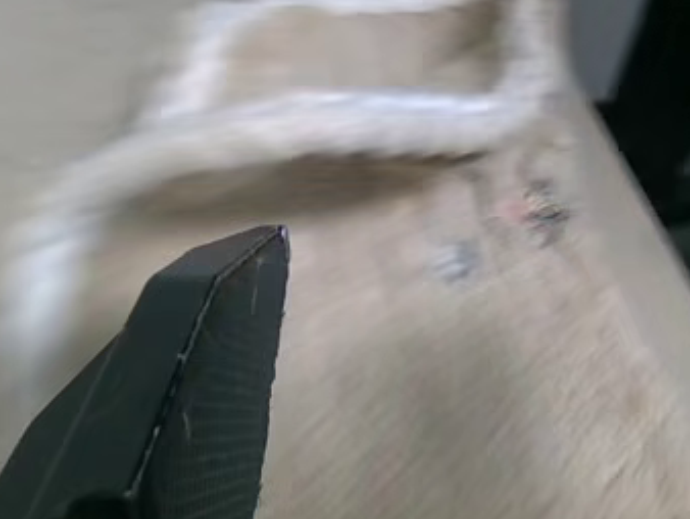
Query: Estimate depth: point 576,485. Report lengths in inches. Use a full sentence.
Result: Along the camera's viewing axis, point 576,485 is 7 in out.
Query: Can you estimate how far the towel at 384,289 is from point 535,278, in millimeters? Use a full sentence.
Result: Taking depth into account, point 535,278 and the towel at 384,289 are 38 mm apart.
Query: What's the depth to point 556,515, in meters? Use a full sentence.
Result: In this image, the depth of point 556,515 is roughly 0.17 m.
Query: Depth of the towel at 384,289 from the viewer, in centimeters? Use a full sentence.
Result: The towel at 384,289 is at a depth of 20 cm.
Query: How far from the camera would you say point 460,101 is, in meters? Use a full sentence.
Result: Point 460,101 has a depth from the camera of 0.17 m.
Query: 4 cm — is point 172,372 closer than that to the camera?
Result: No
